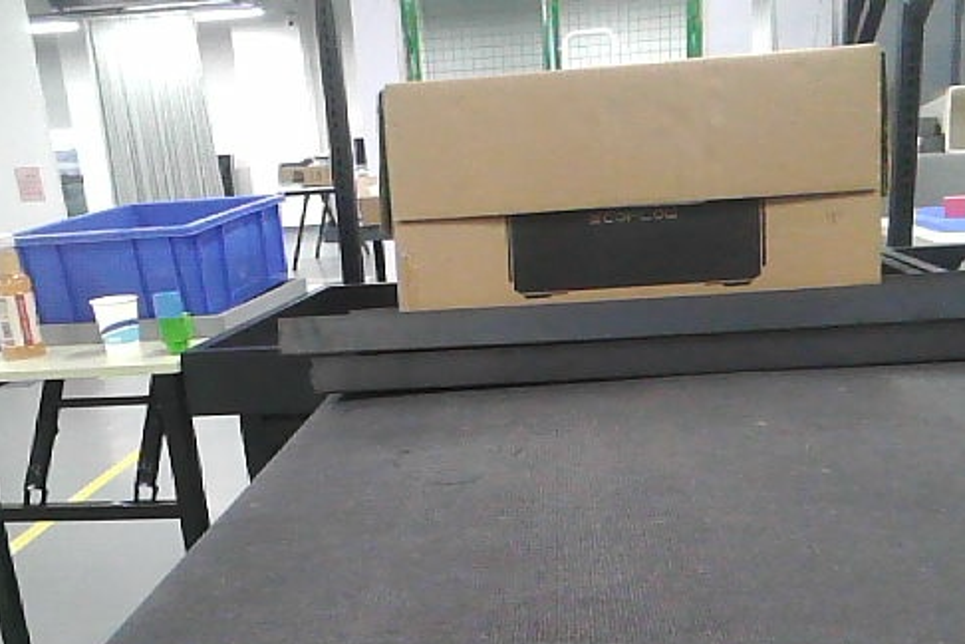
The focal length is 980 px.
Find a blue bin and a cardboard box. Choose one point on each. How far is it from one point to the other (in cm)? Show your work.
Blue bin: at (215, 249), depth ≈ 160.7 cm
Cardboard box: at (525, 203), depth ≈ 93.4 cm
Gap in the image plane ≈ 48.5 cm
Depth gap = 160.7 − 93.4 = 67.3 cm
Distance = √(gap in the image plane² + depth gap²) = √(48.5² + 67.3²) = 83.0 cm
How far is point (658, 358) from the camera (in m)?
0.948
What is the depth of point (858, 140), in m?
0.902
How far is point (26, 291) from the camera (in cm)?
147.3
